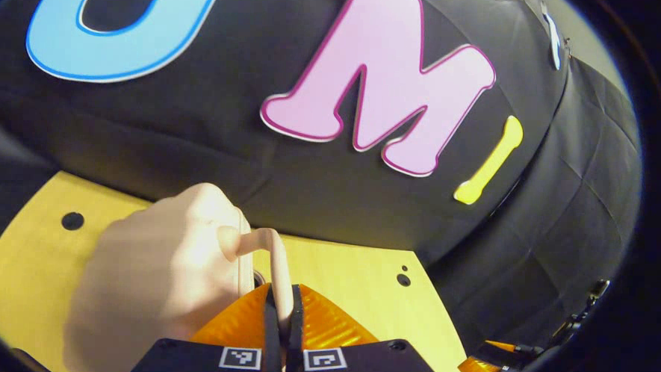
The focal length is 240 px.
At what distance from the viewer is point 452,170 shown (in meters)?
0.529

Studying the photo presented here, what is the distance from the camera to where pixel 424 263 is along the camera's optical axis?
90.8 cm

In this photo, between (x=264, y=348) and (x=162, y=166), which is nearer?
(x=264, y=348)

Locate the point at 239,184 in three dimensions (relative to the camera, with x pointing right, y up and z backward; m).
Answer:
(-0.161, 0.002, -0.408)

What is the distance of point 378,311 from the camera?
54.5 centimetres

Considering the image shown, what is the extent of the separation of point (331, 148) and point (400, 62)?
193mm

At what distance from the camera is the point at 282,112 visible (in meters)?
0.318

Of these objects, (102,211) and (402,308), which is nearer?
(102,211)

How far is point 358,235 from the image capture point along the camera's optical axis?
2.085 ft

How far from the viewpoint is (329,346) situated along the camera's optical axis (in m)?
0.075

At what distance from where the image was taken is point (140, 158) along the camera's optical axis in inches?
12.20

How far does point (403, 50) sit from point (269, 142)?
260 millimetres

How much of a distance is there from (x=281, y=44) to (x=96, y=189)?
0.564 metres

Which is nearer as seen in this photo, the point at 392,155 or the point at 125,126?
the point at 125,126

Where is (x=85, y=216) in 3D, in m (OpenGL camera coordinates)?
(-0.521, -0.084, -0.314)

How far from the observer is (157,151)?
0.308m

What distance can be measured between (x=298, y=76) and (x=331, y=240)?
1.589 feet

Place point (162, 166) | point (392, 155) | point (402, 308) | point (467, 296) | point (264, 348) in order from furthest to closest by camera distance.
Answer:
point (467, 296), point (402, 308), point (392, 155), point (162, 166), point (264, 348)

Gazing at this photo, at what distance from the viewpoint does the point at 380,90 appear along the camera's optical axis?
1.090 feet

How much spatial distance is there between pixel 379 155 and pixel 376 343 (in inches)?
15.37

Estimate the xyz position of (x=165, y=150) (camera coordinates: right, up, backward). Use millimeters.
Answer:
(-256, 63, -312)

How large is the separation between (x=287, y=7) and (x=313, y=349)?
13.37 inches

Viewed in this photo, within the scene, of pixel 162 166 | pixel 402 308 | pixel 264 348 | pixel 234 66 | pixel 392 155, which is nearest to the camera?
pixel 264 348
